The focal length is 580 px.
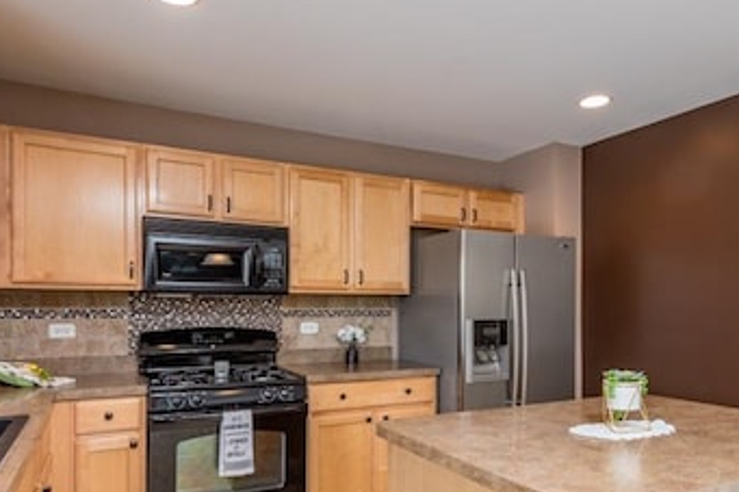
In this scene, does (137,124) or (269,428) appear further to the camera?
(137,124)

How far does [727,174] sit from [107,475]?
3.50m

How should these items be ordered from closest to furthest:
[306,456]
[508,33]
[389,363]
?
[508,33]
[306,456]
[389,363]

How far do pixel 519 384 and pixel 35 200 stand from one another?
9.18 ft

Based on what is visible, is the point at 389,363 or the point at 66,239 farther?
the point at 389,363

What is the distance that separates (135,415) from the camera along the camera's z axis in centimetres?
262

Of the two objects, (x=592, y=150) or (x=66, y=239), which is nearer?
(x=66, y=239)

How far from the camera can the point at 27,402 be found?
7.21ft

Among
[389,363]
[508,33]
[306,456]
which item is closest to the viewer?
[508,33]

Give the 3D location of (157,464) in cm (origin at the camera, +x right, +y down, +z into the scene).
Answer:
(-98, 103, 262)

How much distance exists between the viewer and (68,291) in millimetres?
3127

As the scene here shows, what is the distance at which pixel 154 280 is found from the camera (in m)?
3.02

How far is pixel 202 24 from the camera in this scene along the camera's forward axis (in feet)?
8.16

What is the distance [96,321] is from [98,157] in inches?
35.2

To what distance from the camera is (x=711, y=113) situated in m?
3.27

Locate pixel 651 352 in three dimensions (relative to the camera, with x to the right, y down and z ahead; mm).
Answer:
(1746, 665, 3458)

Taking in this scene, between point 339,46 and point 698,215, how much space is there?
2226mm

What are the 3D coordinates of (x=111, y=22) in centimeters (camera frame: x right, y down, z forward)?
(-103, -88, 247)

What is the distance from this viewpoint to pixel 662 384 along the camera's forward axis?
3370 mm

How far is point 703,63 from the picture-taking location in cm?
278

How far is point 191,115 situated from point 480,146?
75.5 inches

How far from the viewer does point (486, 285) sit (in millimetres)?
3445

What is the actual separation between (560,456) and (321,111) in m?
2.56
